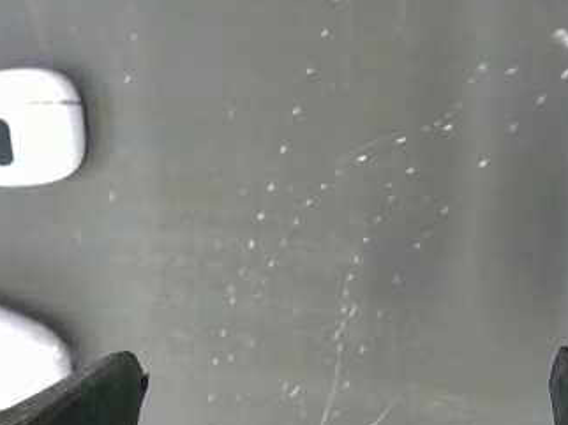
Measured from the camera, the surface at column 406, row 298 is 25.3 centimetres away.
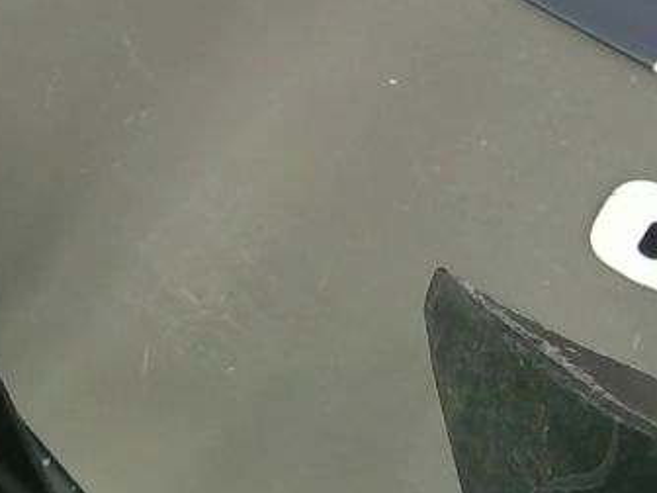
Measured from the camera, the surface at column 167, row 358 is 42.3 centimetres away.
